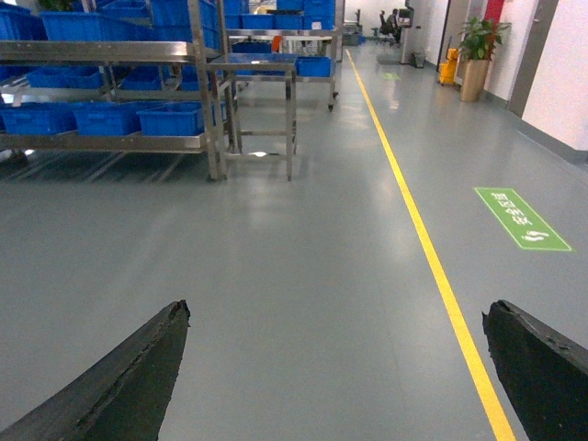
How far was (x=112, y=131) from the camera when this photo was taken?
2.42m

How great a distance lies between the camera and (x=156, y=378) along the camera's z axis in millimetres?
81

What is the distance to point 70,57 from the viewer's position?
2.12 metres

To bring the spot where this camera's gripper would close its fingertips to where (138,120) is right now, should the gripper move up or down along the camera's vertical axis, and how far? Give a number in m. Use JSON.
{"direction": "up", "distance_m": 0.777}

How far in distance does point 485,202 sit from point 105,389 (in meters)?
2.63

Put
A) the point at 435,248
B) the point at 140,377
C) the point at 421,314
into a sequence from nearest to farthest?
1. the point at 140,377
2. the point at 421,314
3. the point at 435,248

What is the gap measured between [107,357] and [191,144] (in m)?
2.46

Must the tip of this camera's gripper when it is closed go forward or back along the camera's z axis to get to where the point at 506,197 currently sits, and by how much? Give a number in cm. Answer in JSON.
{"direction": "forward", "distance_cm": 236.9}

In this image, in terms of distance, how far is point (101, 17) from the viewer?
6.874 feet

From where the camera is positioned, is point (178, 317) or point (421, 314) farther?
point (421, 314)

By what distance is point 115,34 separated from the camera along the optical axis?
2.26 m

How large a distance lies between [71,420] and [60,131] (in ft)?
9.60

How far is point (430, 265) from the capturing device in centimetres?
178.6

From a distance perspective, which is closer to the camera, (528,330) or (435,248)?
(528,330)

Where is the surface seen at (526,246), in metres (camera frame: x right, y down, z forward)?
(1.203, 0.097, 1.946)

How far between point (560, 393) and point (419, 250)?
191.0cm

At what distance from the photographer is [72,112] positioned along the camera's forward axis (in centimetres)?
256.9

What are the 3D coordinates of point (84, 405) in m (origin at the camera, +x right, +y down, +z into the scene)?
(-0.037, 0.030, 0.063)

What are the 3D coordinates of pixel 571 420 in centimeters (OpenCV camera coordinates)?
(5.4, 3.8, 7.3)

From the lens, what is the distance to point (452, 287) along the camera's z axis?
5.415 ft

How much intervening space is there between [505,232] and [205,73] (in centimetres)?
199.6

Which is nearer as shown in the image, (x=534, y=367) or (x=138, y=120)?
(x=534, y=367)

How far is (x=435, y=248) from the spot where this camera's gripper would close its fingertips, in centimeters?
194.9

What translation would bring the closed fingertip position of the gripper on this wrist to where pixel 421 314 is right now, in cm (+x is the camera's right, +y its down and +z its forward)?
(48.6, 32.9, 140.0)

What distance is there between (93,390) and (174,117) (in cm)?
248.2

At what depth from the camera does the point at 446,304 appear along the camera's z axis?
155.0 centimetres

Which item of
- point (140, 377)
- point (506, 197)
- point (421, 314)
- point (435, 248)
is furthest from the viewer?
point (506, 197)
